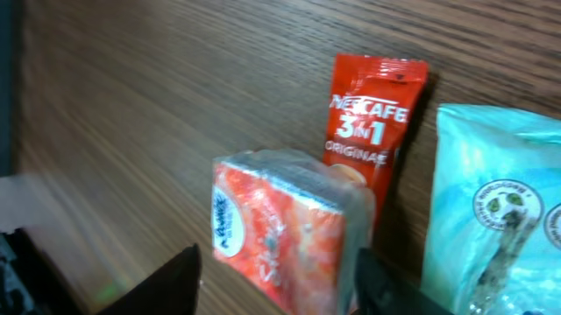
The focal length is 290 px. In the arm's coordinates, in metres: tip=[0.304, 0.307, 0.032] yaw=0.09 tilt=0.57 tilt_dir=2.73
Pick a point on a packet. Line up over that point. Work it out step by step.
Packet: at (379, 82)
Where the gripper would land: (288, 250)
Error right in the image ≈ 0.023 m
Error up in the image ≈ 0.059 m
Image right, in the arm's axes = (cos(yaw), sin(yaw)) = (cos(0.09), sin(0.09)) = (0.996, 0.090)
Image up, in the arm's axes = (-sin(yaw), cos(yaw)) = (-0.090, 0.996)
Move = error right × image right + error up × image up = 0.023 × (0.996, 0.090) + 0.059 × (-0.090, 0.996) = (0.018, 0.061) m
Target = tip + move = (0.304, 0.307) + (0.018, 0.061) = (0.322, 0.368) m
Distance to move = √(0.018² + 0.061²) = 0.064 m
Lined up before moving (within 0.02 m)? 0.064 ≥ 0.02, so no
